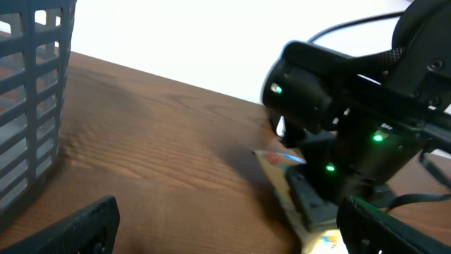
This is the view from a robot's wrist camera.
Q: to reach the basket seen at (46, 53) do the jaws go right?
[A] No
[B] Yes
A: [A]
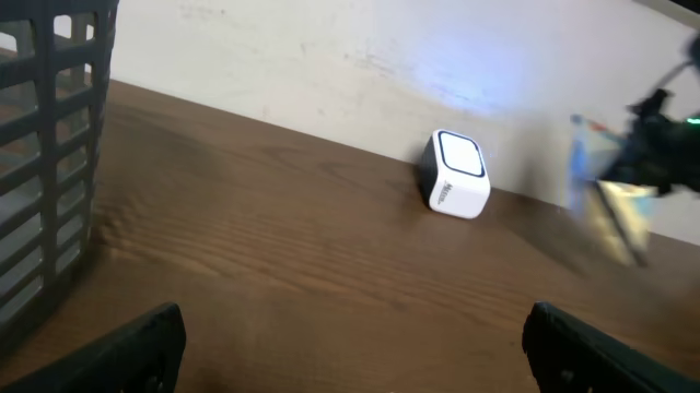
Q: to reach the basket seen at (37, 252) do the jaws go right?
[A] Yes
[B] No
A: [B]
